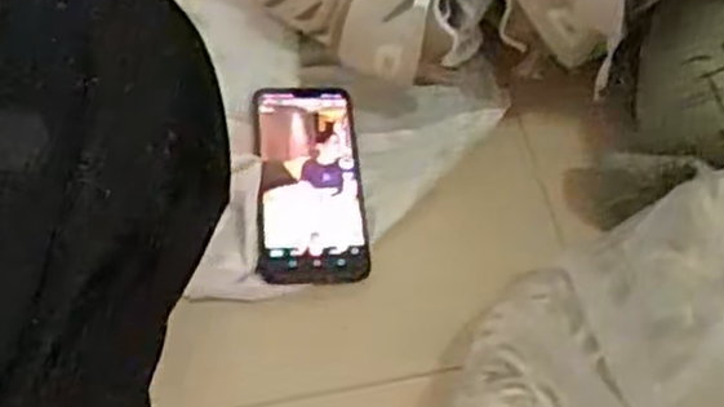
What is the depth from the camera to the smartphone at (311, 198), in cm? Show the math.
Opposite edges: (310, 88), (314, 284)
Real size parallel to the image plane ≈ 14.5 cm
Size in pixels = √((314 − 310)² + (284 − 88)²) = 196 px
Focal length ≈ 940 px
Distance = focal length × real size ÷ size in pixels = 940 × 14.5 ÷ 196 = 69.5 cm
